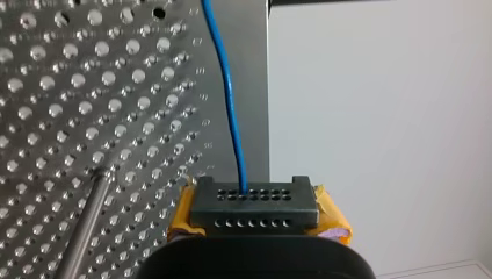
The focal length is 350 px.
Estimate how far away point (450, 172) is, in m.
1.204
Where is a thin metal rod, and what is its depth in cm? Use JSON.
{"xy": [71, 264], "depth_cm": 18.9}
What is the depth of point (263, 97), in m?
0.266
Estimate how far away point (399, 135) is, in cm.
108.1
